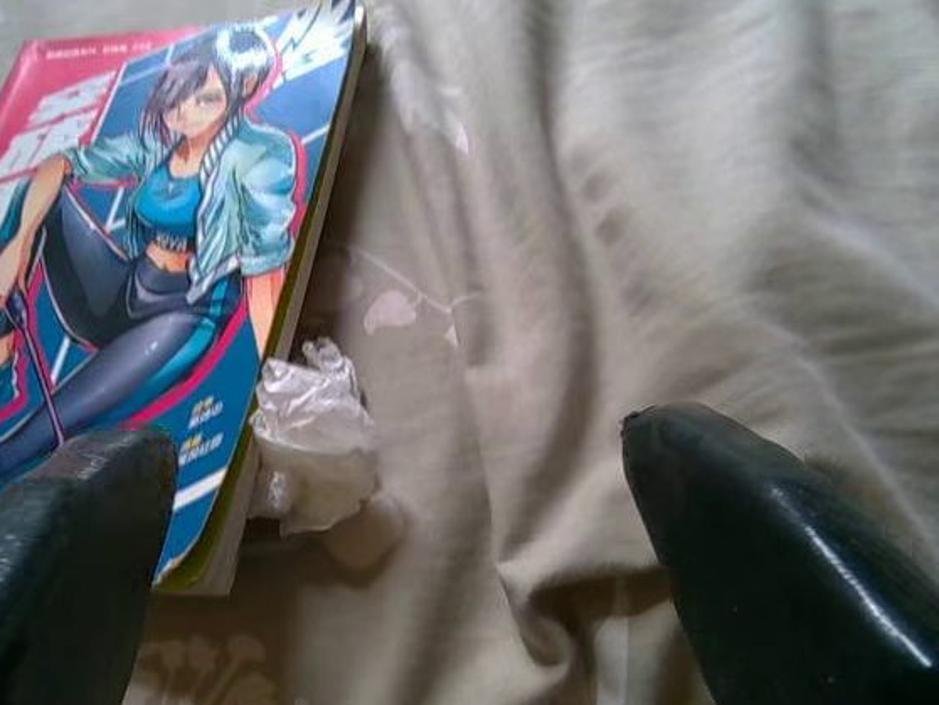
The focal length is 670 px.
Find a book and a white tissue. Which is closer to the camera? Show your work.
Book: at (115, 270), depth ≈ 20.2 cm
White tissue: at (312, 424), depth ≈ 17.3 cm
Compare the depths: 17.3 < 20.2
Closer: white tissue
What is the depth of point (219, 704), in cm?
16.6
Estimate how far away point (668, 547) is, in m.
0.090
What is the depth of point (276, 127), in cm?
20.7
